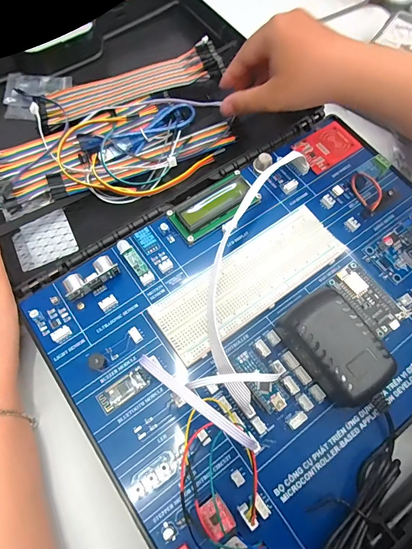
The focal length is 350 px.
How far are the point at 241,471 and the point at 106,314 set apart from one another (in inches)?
5.94

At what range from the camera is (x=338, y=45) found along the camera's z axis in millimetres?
264

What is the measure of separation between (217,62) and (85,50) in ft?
0.514

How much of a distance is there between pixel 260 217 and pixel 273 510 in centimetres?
22.7

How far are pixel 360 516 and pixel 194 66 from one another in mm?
439

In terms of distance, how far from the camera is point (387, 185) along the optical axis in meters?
0.338

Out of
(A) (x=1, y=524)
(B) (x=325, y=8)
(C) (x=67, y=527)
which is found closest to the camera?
(A) (x=1, y=524)

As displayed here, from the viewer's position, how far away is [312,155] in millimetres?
342

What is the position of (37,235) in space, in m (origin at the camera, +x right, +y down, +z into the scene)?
(-0.153, -0.036, 0.319)

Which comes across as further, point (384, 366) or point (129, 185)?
point (129, 185)

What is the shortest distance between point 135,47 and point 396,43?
32.7 centimetres

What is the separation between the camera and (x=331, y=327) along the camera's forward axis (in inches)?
9.66

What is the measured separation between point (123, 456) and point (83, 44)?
0.430 metres

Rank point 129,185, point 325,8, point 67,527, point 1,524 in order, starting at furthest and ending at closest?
point 325,8
point 129,185
point 67,527
point 1,524

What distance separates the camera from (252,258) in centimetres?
29.1

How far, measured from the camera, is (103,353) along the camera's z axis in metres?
0.267

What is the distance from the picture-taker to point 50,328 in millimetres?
273

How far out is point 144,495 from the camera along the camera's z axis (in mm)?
235

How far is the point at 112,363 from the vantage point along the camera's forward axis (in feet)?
0.873

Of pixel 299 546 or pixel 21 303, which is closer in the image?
pixel 299 546

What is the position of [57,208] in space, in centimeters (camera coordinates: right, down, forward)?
(-14.4, -6.4, 34.0)

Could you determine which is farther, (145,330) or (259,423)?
(145,330)

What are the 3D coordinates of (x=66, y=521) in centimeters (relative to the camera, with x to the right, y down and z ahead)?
(-10.3, 18.3, 26.0)
